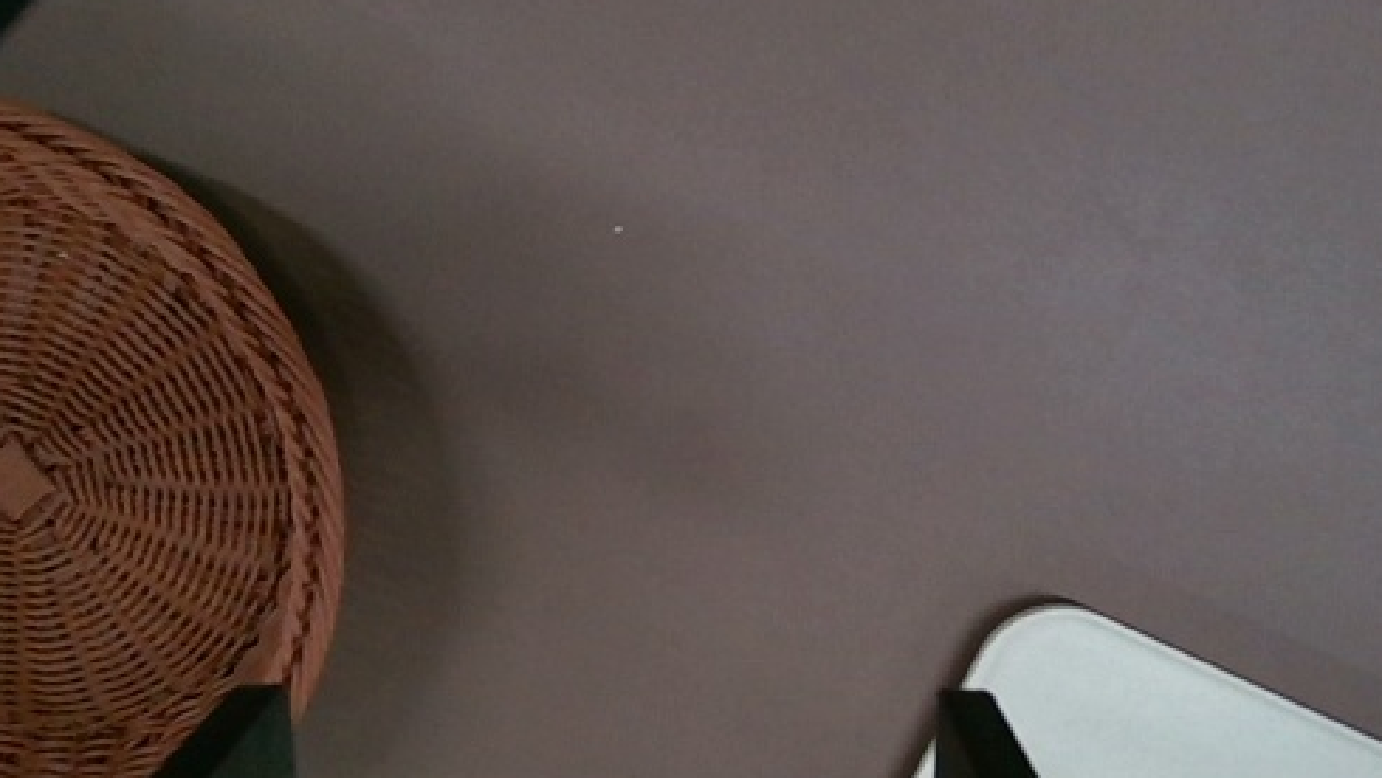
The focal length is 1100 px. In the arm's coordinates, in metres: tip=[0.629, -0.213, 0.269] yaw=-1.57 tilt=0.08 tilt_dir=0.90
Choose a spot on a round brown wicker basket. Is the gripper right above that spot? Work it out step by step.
Round brown wicker basket: pixel (71, 511)
Where the gripper would land: (713, 406)
Error right in the image ≈ -0.254 m
Error up in the image ≈ -0.039 m
Image right, in the arm's axes = (cos(yaw), sin(yaw)) = (cos(-1.57), sin(-1.57)) = (0.001, -1.000)
Image up, in the arm's axes = (-sin(yaw), cos(yaw)) = (1.000, 0.001)
Move = error right × image right + error up × image up = -0.254 × (0.001, -1.000) + (-0.039) × (1.000, 0.001) = (-0.039, 0.254) m
New position = tip + move = (0.629, -0.213) + (-0.039, 0.254) = (0.590, 0.041) m
Distance to move = √((-0.039)² + 0.254²) = 0.257 m
Lined up (within 0.02 m)? 0.257 ≥ 0.02, so no
